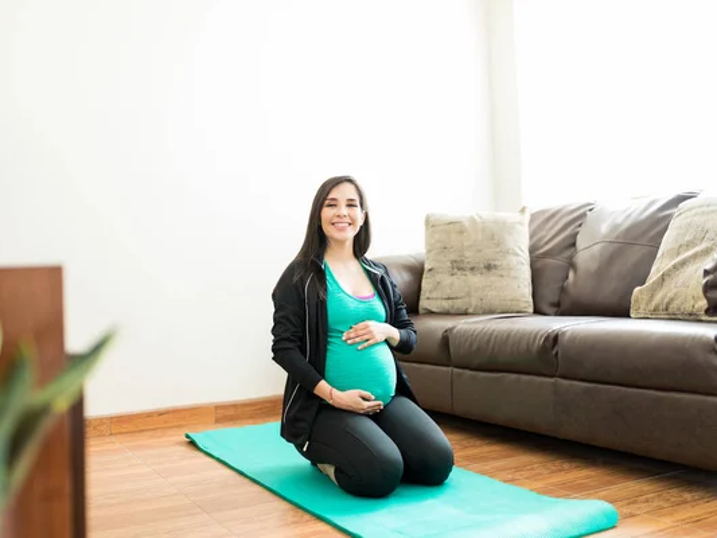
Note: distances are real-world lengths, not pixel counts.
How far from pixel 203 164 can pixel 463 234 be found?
47.9 inches

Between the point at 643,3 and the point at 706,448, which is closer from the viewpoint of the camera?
the point at 706,448

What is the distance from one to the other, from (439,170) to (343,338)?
2.16 meters

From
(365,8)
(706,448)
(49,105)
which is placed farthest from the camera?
(365,8)

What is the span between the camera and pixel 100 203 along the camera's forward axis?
3.04m

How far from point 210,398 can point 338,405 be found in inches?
57.0

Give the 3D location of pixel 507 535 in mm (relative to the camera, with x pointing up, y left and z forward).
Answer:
(-587, -328, 1583)

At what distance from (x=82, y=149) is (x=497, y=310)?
1.86 meters

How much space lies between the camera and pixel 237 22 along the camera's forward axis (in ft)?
11.2

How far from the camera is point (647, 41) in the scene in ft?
11.1

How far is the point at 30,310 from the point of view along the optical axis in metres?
0.48

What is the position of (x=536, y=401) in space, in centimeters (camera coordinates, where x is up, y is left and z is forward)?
(-43, -57, 232)

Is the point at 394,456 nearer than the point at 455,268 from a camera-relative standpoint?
Yes

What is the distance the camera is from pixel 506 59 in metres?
4.11

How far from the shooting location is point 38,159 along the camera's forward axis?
292 cm

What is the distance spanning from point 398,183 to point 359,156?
0.27 meters

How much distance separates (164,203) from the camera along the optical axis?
3.18 m

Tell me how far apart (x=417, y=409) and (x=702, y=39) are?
2.20 metres

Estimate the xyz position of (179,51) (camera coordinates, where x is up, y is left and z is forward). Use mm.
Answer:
(985, 811, 3248)

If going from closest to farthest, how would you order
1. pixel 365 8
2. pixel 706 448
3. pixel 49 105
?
pixel 706 448 < pixel 49 105 < pixel 365 8

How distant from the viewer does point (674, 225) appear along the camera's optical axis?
250cm

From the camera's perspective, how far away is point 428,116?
3.99 m

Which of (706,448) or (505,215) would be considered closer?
(706,448)
